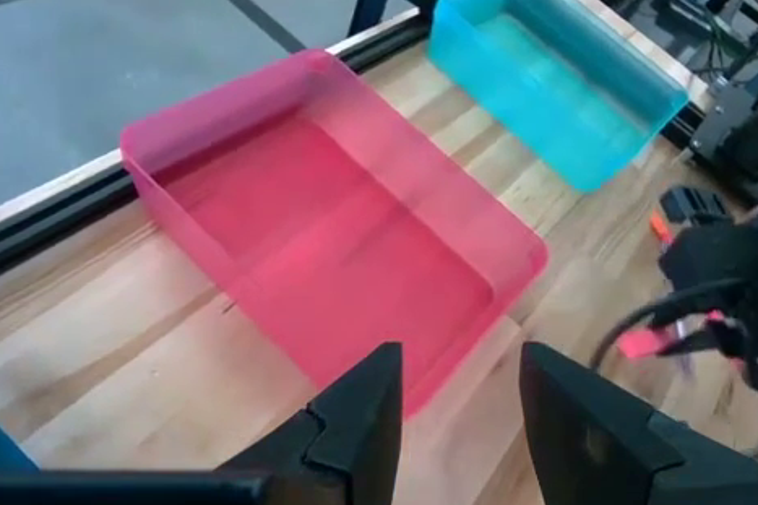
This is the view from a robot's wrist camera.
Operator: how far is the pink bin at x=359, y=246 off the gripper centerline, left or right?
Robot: Left by 6.1 cm
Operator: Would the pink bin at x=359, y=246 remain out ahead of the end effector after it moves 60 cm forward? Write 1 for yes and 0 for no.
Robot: 0
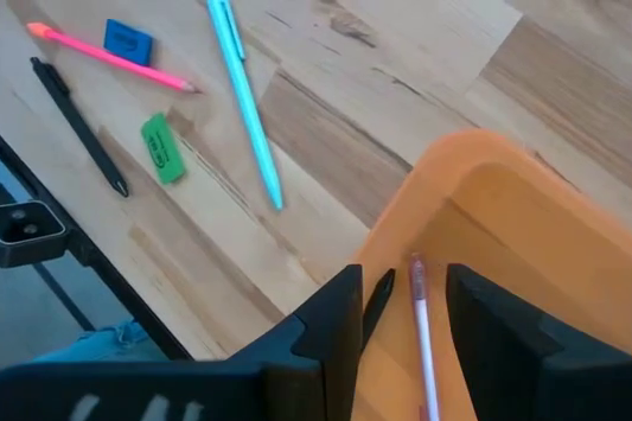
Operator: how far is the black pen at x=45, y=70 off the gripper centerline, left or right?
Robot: Left by 27.8 cm
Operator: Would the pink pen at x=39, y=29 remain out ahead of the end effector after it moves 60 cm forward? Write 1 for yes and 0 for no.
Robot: 0
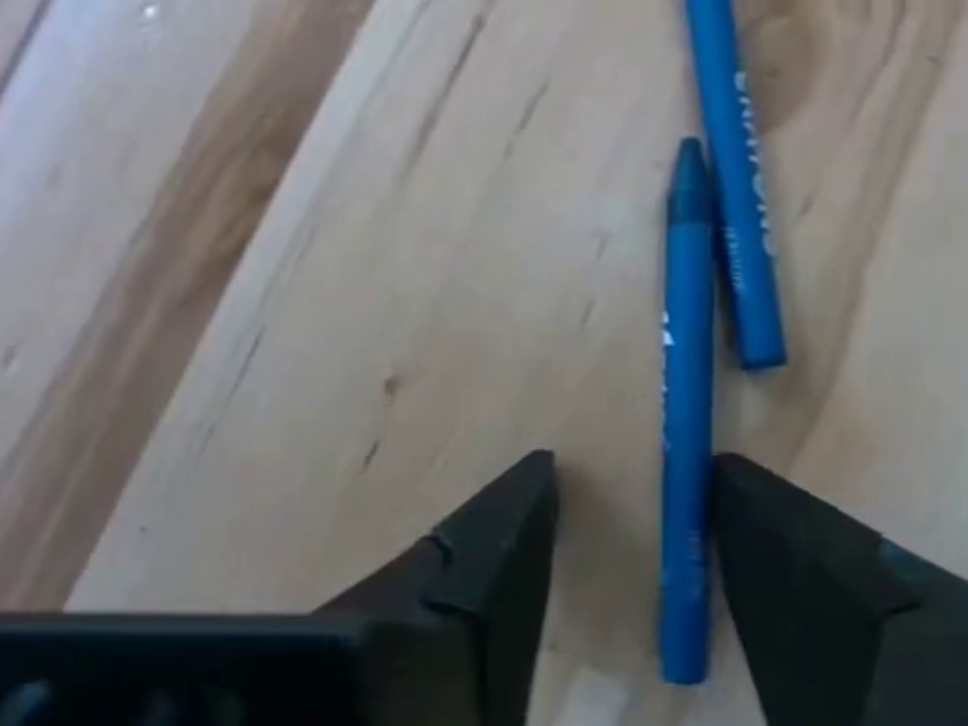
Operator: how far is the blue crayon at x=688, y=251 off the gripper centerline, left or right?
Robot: Right by 0.6 cm
